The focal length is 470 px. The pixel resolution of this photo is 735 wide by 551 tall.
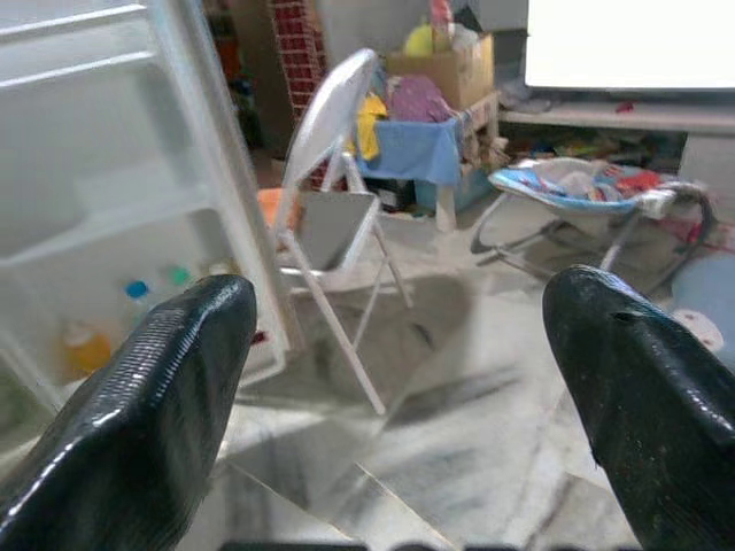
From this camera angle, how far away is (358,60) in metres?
0.776

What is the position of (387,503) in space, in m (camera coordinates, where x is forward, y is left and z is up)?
(0.867, -0.033, -0.433)

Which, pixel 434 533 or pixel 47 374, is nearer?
pixel 47 374

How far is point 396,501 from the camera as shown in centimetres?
86.8

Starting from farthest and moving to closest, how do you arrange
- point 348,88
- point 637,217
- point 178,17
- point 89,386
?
point 637,217 → point 348,88 → point 178,17 → point 89,386

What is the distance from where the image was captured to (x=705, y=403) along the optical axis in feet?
0.189

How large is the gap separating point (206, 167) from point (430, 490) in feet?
2.286

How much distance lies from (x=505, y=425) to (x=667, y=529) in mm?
970

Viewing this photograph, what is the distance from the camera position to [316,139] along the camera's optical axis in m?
0.764

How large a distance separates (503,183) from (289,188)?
643 millimetres

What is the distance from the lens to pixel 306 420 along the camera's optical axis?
1.047 m

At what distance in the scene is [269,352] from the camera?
0.802 m

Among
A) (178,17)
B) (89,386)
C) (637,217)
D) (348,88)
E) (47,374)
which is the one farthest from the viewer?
(637,217)

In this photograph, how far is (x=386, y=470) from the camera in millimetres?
920

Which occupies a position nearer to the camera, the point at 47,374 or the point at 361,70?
the point at 47,374

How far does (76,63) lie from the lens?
53.2cm

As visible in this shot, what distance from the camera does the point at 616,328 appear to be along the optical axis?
0.073 meters

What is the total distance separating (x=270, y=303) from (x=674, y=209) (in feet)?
3.834

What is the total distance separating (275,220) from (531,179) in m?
0.787

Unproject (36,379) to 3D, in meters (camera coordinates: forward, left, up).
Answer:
(0.664, 0.482, -0.154)

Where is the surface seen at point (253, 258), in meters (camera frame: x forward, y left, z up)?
(0.729, 0.184, 0.023)

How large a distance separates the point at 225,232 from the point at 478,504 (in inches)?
25.83
